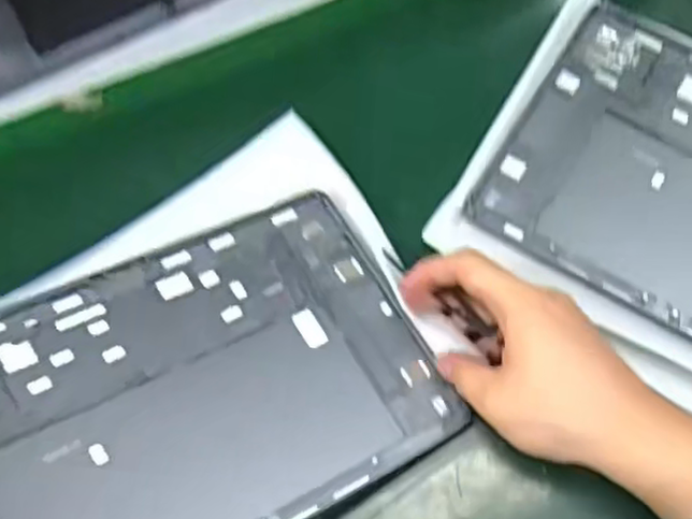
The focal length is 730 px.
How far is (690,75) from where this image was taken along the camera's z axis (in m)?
0.43

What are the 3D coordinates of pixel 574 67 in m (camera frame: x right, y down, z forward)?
(0.144, -0.119, 0.452)

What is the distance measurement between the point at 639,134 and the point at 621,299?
0.355 ft

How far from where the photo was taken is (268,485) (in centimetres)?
37.5

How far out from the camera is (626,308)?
0.39 metres

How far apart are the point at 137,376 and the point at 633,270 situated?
0.890ft

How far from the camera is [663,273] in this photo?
0.39 m

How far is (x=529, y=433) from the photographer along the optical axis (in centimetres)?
32.0

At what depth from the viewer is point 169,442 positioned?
1.262 ft

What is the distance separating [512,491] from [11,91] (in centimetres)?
39.5

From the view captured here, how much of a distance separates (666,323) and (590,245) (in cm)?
6.5

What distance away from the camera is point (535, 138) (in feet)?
1.44

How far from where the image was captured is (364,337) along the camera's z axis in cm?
41.4

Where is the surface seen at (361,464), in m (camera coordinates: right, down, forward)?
(0.010, 0.106, 0.373)

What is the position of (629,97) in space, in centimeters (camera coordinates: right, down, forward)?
(17.5, -10.0, 43.6)

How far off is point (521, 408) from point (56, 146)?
350mm

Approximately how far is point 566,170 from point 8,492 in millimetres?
330

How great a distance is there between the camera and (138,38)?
0.54m
